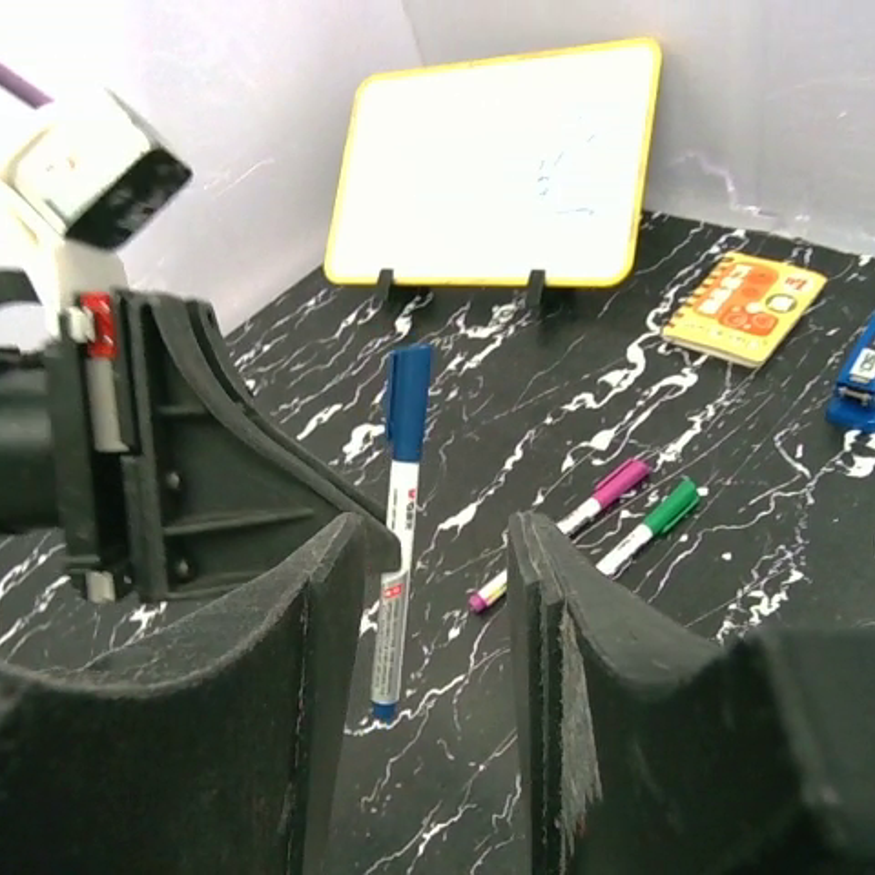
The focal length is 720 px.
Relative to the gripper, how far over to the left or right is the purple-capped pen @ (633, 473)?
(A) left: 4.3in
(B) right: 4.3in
(B) right: 4.3in
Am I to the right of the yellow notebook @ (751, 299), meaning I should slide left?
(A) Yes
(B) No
(B) No
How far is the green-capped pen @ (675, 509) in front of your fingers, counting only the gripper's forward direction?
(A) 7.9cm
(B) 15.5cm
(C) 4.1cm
(B) 15.5cm
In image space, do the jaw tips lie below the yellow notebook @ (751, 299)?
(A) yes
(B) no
(A) yes
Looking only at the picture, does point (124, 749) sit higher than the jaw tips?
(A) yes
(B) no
(B) no
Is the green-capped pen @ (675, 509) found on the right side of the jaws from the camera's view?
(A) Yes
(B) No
(A) Yes
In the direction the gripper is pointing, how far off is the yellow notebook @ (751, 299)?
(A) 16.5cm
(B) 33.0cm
(B) 33.0cm
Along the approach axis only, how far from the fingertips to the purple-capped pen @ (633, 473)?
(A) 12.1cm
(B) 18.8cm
(B) 18.8cm
